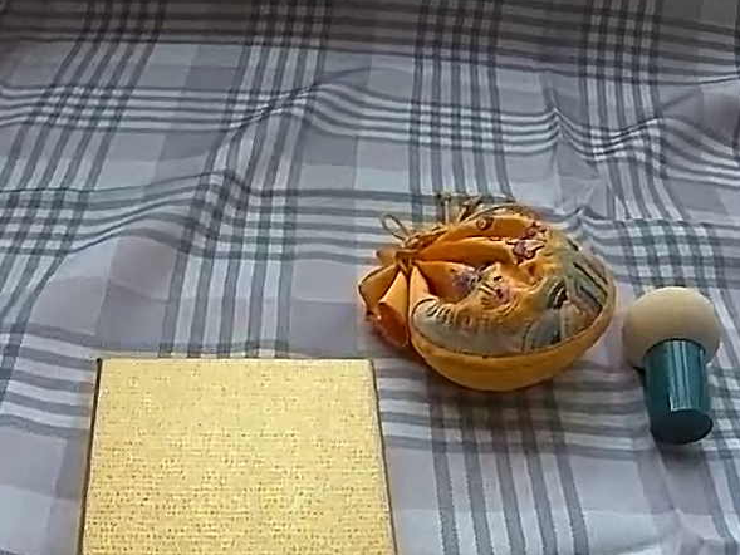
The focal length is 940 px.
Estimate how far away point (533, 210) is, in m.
0.428
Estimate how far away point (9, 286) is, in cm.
34.7
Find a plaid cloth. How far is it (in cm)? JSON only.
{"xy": [94, 55], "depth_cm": 48.1}
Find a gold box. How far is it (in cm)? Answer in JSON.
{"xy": [234, 475], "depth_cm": 25.9}
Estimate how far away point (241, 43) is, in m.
0.508
